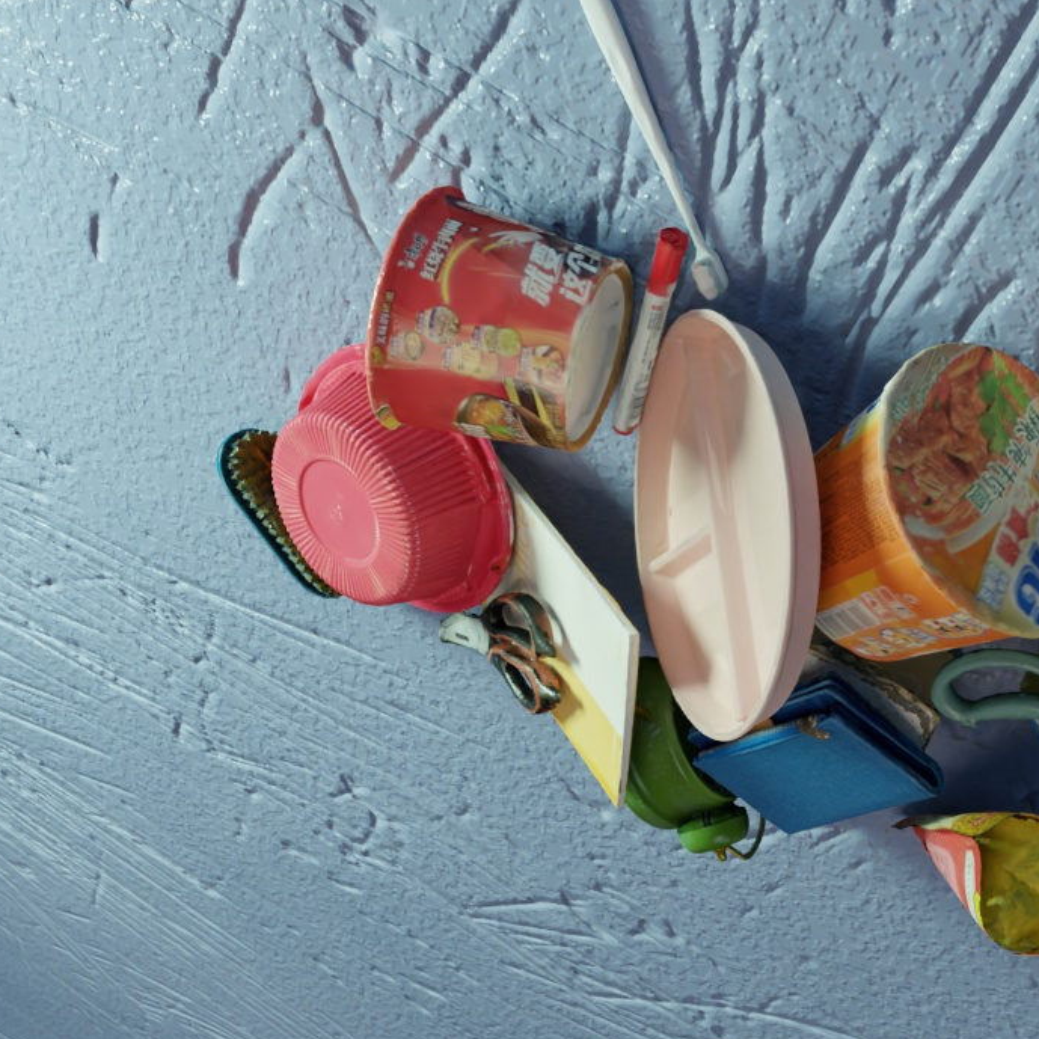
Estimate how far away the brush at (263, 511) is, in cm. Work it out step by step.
Edge pixels: (252, 428), (318, 595)
Actual size parallel to the image plane ~ 13.0 cm
Size in the image = sqrt((318 - 252)**2 + (595 - 428)**2) = 180 px
Focal length ~ 1380 px
Distance = focal length * actual size / size in the image = 1380 * 13.0 / 180 = 99.7 cm
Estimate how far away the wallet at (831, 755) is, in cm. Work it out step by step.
Edge pixels: (691, 734), (942, 787)
Actual size parallel to the image plane ~ 15.6 cm
Size in the image = sqrt((942 - 691)**2 + (787 - 734)**2) = 257 px
Distance = focal length * actual size / size in the image = 1380 * 15.6 / 257 = 83.8 cm
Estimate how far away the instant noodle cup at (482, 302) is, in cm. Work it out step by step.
Edge pixels: (369, 319), (631, 319)
Actual size parallel to the image plane ~ 14.3 cm
Size in the image = 631 - 369 = 262 px
Distance = focal length * actual size / size in the image = 1380 * 14.3 / 262 = 75.3 cm
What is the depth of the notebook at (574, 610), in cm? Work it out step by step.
Edge pixels: (503, 469), (630, 746)
Actual size parallel to the image plane ~ 19.5 cm
Size in the image = sqrt((630 - 503)**2 + (746 - 469)**2) = 305 px
Distance = focal length * actual size / size in the image = 1380 * 19.5 / 305 = 88.2 cm
